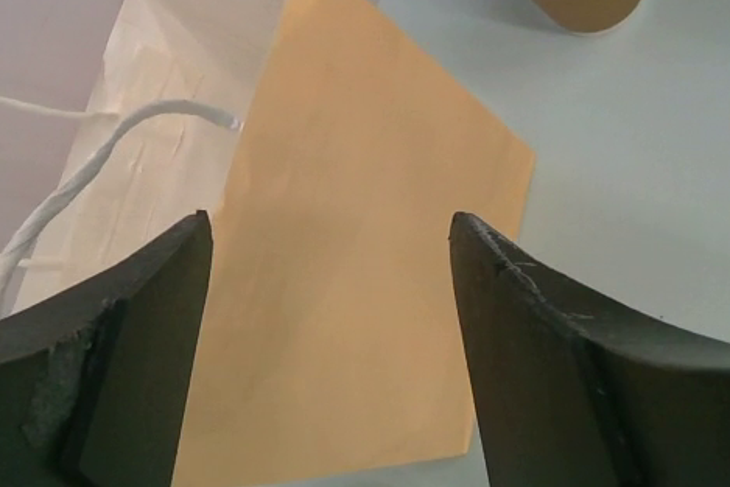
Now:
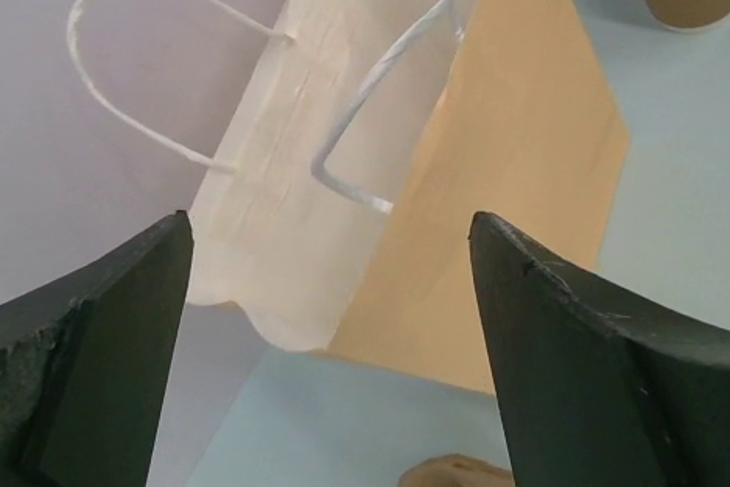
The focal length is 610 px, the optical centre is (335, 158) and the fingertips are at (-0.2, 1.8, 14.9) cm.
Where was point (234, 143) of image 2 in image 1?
[56, 236]
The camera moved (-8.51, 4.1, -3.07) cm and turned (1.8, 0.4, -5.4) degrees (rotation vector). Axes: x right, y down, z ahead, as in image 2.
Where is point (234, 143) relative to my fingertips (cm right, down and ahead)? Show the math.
In image 1: (56, 236)
Lens distortion: small
With the camera's turn undone = (56, 236) rotated by (-1.8, -0.4, 5.4) degrees = (43, 229)
Shift in x = 43 - 234 = -191 px
Pixels from centre = 43 - 335 = -292 px
Depth = (focal length · move right - pixels from centre · move ahead) / shift = (610 · (-8.51) - (-292) · (-3.07)) / (-191) = (-5191.1 - 896.44) / (-191) = -6087.54 / (-191) = 31.9 cm
Right of the camera = (x - centre x) · depth / focal length = (234 - 335) · 31.9 / 610 = -5.3 cm
Down from the camera = (y - centre y) · depth / focal length = (143 - 158) · 31.9 / 610 = -0.8 cm
From the fingertips = (right, down, depth) - fingertips = (-5.3, -0.8, 31.9) - (-0.2, 1.8, 14.9) = (-5.1, -2.6, 17.0) cm
Between the fingers? no
